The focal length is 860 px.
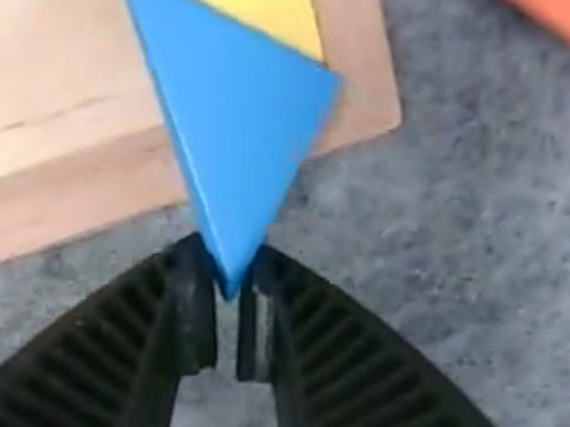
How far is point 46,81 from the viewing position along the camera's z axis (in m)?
0.134

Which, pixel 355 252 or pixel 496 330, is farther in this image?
pixel 496 330

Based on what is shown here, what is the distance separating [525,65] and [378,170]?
0.113 ft

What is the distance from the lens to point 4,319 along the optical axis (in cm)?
14.8

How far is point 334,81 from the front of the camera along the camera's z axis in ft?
0.460

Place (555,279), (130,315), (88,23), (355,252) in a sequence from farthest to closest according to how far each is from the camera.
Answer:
(555,279) > (355,252) > (88,23) > (130,315)

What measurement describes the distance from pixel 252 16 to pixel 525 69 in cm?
5.8

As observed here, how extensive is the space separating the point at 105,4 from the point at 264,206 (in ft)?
0.132

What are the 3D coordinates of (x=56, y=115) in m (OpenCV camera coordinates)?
(-0.036, -0.016, 0.136)

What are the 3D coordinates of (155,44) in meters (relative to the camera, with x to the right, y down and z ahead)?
(-0.019, -0.025, 0.127)

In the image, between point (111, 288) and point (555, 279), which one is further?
point (555, 279)

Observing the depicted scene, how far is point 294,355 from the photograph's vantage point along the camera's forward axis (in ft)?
0.349

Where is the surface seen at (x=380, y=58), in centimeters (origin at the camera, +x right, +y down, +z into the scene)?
(1.7, -2.7, 15.0)

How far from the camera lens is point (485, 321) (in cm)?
18.7

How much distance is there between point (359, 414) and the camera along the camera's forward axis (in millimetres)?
97

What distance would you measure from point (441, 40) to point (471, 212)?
3.7 cm

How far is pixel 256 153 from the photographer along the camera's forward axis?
0.436 feet

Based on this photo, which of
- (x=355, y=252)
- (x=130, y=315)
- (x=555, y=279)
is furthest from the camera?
(x=555, y=279)

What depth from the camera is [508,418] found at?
20.3cm

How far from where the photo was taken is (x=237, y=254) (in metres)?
0.127

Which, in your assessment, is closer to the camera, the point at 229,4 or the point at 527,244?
the point at 229,4

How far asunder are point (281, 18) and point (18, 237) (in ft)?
0.181
